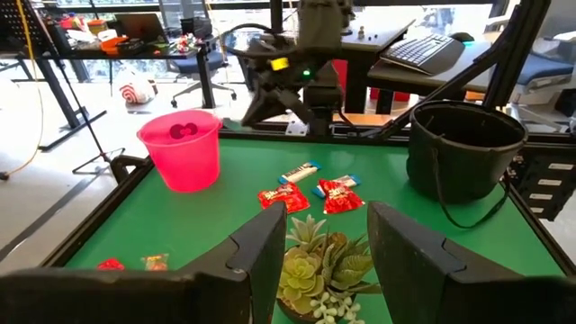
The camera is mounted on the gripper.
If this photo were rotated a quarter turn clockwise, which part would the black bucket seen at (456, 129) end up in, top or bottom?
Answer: bottom
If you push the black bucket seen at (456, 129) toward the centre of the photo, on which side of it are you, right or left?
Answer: right
